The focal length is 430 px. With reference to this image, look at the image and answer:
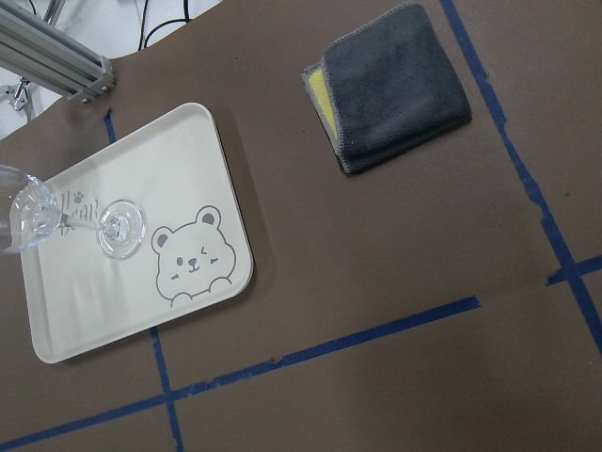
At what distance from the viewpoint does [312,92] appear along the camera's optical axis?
0.435 metres

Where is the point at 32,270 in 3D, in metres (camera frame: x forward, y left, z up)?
(0.546, 0.339, -0.058)

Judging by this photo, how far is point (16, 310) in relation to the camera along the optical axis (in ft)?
1.820

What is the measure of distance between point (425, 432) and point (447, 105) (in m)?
0.274

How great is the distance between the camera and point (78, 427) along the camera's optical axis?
0.492 m

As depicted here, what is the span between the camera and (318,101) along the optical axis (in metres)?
0.429

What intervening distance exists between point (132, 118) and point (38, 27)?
0.128m

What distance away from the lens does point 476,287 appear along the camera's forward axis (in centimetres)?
35.9

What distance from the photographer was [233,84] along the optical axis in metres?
0.479

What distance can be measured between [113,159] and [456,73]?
0.395 metres

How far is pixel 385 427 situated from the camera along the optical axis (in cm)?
37.0

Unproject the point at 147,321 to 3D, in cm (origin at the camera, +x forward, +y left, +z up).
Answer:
(47.4, 16.9, -10.6)

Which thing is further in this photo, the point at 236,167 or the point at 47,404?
the point at 47,404

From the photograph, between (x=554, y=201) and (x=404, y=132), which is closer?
(x=554, y=201)

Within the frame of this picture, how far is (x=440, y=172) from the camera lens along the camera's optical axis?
15.07 inches

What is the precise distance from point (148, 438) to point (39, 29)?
43.8 centimetres

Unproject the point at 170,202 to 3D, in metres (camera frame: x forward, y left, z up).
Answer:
(0.486, 0.147, 0.024)

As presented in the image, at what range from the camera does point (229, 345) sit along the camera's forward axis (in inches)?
17.15

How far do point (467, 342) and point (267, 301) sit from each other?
0.185 metres

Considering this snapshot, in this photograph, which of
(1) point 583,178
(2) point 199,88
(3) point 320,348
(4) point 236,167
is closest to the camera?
(1) point 583,178

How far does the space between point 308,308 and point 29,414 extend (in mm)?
384

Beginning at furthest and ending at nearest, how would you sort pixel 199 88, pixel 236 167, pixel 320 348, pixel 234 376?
1. pixel 199 88
2. pixel 236 167
3. pixel 234 376
4. pixel 320 348

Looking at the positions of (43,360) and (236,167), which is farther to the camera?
(43,360)
